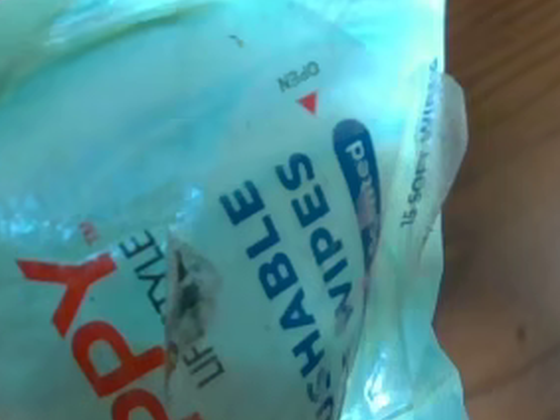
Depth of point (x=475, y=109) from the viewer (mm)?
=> 209mm
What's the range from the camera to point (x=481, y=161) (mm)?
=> 210mm
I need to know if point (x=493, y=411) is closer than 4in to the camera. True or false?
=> false
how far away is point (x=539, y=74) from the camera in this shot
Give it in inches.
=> 8.6in
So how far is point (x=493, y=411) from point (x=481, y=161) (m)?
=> 0.083m
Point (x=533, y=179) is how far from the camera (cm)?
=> 22.0cm
